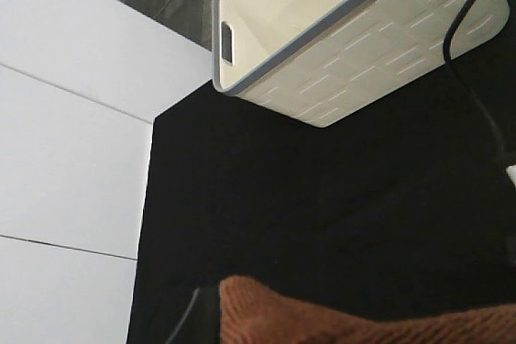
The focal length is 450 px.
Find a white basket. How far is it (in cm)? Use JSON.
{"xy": [361, 56], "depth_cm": 58.2}
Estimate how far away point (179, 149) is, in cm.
111.4
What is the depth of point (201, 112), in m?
1.076
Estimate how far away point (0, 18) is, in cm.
100.4
